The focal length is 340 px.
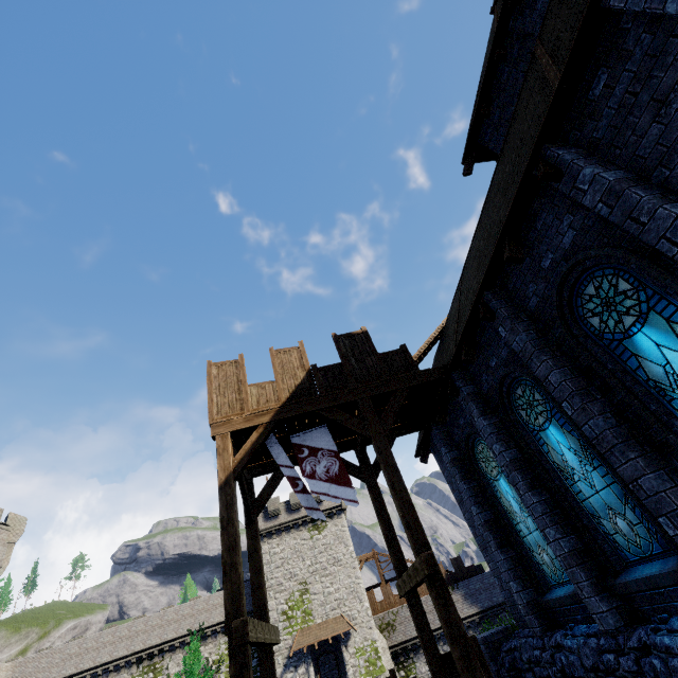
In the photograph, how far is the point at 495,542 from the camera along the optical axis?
31.2 ft

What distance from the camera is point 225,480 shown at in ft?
25.9

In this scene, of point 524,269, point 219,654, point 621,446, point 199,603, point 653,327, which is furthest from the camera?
point 199,603

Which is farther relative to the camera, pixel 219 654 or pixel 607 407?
pixel 219 654

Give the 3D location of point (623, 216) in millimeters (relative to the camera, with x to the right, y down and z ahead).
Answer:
(3717, -1599, 4430)

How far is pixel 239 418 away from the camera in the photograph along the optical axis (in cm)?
895

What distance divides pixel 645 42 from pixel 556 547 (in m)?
8.47

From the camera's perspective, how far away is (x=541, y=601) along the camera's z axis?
833 cm

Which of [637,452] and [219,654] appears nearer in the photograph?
[637,452]

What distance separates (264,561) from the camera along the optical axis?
35.7m

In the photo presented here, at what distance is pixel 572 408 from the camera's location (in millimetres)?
5871

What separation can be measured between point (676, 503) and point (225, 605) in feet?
24.5

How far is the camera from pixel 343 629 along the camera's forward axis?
1238 inches

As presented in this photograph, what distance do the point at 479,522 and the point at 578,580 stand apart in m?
3.58

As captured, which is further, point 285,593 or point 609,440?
point 285,593

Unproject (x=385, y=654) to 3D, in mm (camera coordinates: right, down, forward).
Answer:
(4244, 29024, 31219)

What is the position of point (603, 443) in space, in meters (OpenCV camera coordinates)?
(4.23, 1.67, 5.43)

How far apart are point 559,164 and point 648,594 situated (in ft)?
23.6

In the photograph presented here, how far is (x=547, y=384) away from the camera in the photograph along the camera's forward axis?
6.32m

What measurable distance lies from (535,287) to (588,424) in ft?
8.70

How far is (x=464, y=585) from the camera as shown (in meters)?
34.1

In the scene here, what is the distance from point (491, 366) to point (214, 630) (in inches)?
1651

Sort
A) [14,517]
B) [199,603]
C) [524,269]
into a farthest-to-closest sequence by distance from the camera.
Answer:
[199,603] > [14,517] > [524,269]
